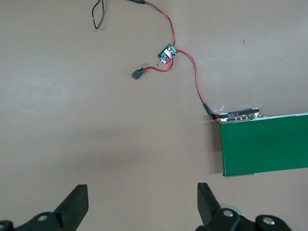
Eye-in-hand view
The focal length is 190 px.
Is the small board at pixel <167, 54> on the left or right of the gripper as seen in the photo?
right
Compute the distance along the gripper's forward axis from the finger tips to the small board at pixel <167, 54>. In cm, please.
39.2
